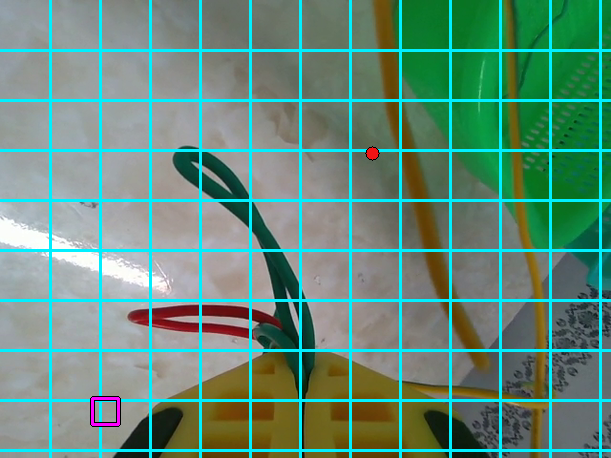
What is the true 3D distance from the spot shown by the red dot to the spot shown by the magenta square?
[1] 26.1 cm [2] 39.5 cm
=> 1
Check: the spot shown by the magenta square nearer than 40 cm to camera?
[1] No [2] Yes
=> 2
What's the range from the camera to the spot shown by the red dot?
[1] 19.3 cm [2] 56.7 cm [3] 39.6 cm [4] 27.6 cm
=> 4
